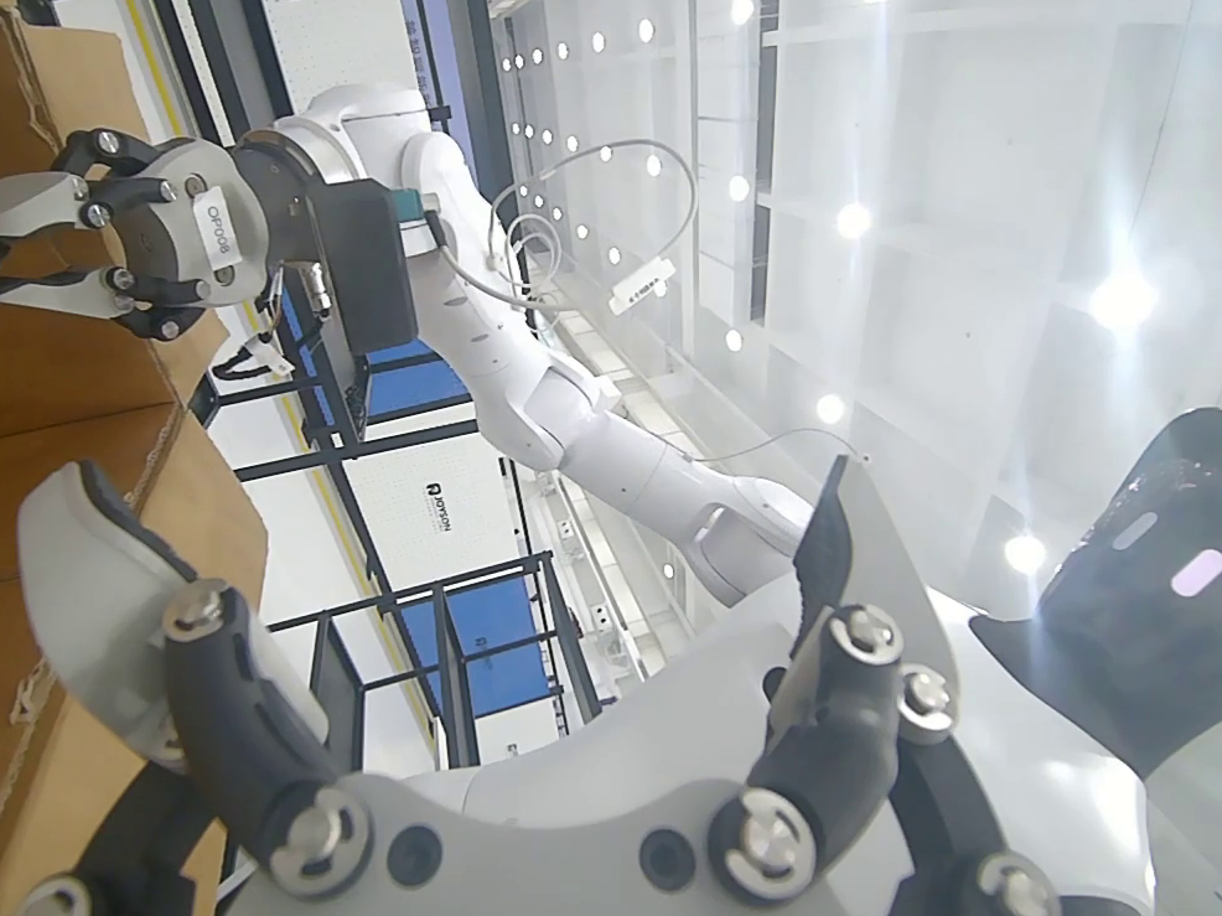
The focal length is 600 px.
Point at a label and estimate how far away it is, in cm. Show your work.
Location: (213, 221)
Opposite edges: (205, 191), (226, 265)
Apparent span = √((226 − 205)² + (265 − 191)²) = 77 px
True span ≈ 3.3 cm
Depth = focal length × true span ÷ apparent span = 600 × 3.3 ÷ 77 = 25.7 cm
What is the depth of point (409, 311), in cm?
25.6
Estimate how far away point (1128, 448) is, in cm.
359.8
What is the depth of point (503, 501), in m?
3.594
